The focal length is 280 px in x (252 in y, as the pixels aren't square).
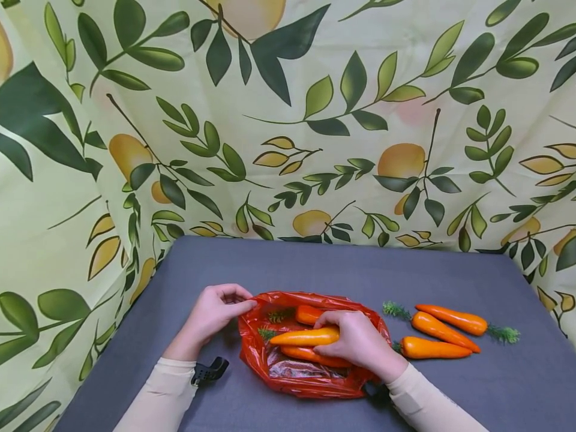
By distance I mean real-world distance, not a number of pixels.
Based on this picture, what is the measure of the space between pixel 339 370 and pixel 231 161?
1.767ft

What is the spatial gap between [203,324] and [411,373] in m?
0.36

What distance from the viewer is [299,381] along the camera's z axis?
488 millimetres

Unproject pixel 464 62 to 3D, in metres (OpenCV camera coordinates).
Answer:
(0.285, -0.275, 0.423)

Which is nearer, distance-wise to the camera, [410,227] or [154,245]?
[154,245]

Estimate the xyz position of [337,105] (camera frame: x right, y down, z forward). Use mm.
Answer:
(92, -230, 513)

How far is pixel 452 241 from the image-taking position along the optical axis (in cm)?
79.9

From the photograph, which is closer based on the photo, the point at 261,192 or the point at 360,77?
the point at 360,77

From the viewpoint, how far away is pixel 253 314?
57.0 cm

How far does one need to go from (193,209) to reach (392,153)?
1.788 ft

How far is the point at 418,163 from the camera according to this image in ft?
1.92

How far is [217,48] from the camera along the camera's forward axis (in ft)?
1.53

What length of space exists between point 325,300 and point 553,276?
21.34 inches

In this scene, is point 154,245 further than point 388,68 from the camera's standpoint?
Yes

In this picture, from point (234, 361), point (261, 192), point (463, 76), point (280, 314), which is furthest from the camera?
point (261, 192)

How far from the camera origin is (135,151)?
0.63m

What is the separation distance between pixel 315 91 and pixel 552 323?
774 millimetres

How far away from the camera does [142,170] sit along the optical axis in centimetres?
66.7

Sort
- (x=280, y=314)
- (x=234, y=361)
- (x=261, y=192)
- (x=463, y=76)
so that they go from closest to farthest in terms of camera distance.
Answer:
(x=463, y=76) → (x=234, y=361) → (x=280, y=314) → (x=261, y=192)

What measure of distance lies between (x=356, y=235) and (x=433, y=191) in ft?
0.83

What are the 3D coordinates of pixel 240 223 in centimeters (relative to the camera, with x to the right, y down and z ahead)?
(-13.4, 2.5, 81.2)

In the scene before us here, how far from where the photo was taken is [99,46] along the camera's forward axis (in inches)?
19.43

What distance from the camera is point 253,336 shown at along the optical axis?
0.53 meters
